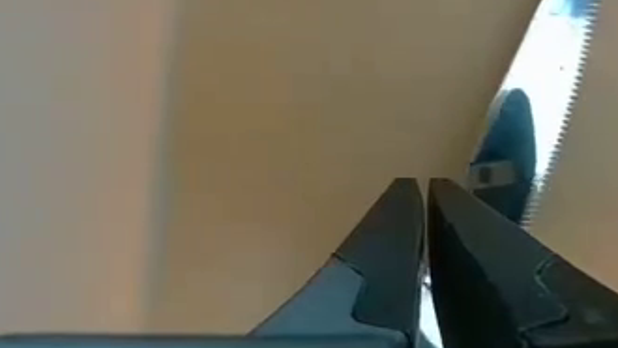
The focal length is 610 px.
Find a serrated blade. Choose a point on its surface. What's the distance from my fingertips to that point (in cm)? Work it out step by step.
Where the fingertips would meet: at (434, 207), depth ≈ 10.9 cm
Serrated blade: at (527, 120), depth ≈ 11.8 cm
Forward = object depth − fingertip depth = 11.8 − 10.9 = 0.9 cm
Right of the fingertips ≈ 1.9 cm
Down from the fingertips ≈ -1.5 cm
Total distance = √(forward² + right² + down²) = √(0.9² + 1.9² + (-1.5)²) = 2.6 cm
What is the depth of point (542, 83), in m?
0.118
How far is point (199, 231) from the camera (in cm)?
12.3
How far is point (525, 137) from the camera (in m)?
0.117
